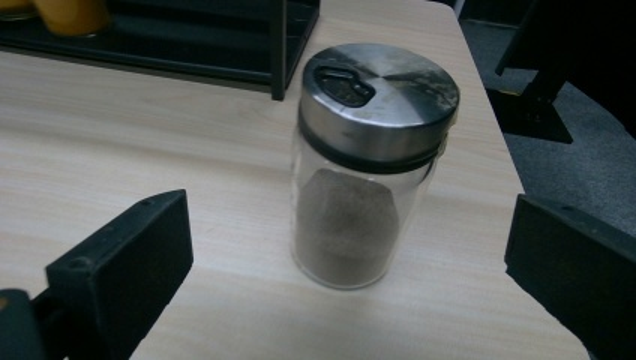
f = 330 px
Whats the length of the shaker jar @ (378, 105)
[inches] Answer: End to end, the shaker jar @ (378, 105) spans about 5.9 inches.
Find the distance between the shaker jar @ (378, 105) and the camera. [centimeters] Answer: In camera coordinates, the shaker jar @ (378, 105) has a depth of 14.1 centimeters.
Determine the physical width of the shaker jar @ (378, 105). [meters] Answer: The shaker jar @ (378, 105) measures 0.070 meters across.
